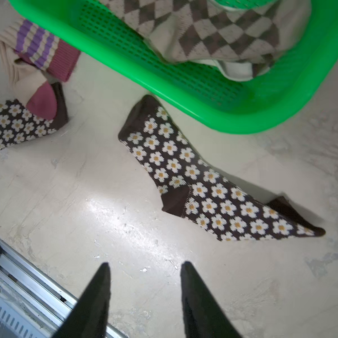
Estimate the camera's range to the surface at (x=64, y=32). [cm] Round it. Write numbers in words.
Twenty centimetres
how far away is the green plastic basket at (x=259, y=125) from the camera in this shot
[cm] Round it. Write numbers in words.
Nineteen centimetres
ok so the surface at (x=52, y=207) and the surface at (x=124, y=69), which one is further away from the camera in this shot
The surface at (x=52, y=207)
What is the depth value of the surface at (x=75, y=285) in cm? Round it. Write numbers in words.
Thirty-two centimetres
